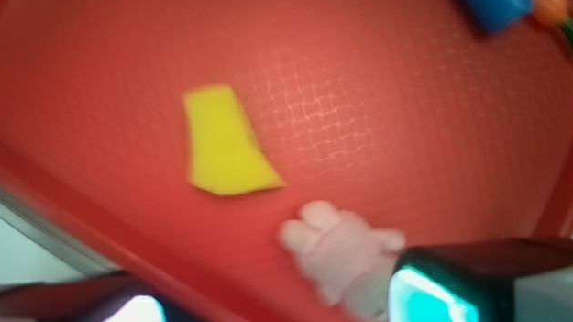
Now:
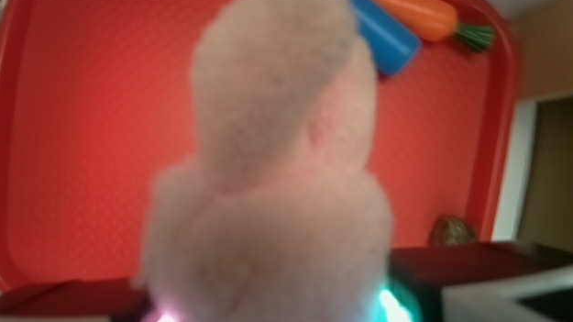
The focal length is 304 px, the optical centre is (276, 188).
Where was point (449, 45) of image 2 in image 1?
[554, 37]
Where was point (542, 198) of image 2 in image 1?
out of view
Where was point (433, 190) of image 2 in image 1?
[492, 196]
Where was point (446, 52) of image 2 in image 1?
[548, 44]
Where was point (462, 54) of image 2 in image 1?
[564, 54]
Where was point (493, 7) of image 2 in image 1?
out of view
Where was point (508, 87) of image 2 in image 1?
out of view
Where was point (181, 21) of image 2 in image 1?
out of view
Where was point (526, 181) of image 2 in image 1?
out of view
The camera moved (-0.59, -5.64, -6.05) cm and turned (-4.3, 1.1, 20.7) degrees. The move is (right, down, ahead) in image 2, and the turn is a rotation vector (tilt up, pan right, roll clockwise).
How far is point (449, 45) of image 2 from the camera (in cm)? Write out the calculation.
In image 1: (554, 37)
Lens distortion: too large to triangulate
Depth ≈ 23.0 cm
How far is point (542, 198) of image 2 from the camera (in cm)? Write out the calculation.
In image 1: out of view, so can't triangulate
Depth ≈ 23.0 cm
